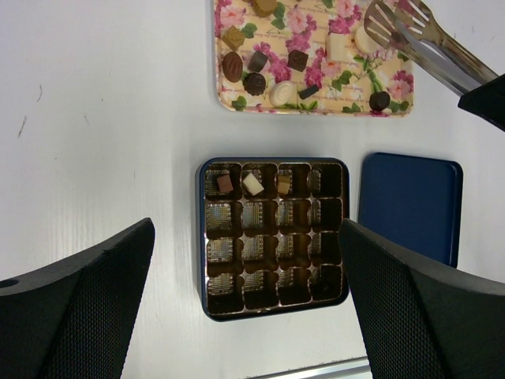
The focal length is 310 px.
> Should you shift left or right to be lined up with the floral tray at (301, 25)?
right
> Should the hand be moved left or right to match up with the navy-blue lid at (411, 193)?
right
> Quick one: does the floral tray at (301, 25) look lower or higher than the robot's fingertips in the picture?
higher
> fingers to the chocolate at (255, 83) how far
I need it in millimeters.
approximately 290 millimeters
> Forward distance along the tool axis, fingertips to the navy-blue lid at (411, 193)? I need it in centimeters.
approximately 22 centimeters
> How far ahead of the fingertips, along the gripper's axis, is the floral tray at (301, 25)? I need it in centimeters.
approximately 36 centimeters
